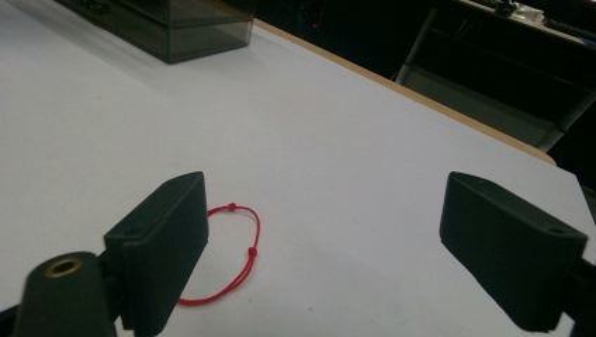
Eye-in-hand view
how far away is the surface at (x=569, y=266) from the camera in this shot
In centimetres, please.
The surface at (x=569, y=266) sits about 6.3 centimetres away.
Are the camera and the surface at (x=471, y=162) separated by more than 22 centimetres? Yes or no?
yes
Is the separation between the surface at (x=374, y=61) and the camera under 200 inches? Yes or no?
yes
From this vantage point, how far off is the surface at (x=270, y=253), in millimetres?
Estimated at 168 millimetres.
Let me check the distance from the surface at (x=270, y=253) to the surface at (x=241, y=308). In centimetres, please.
roughly 3.5 centimetres
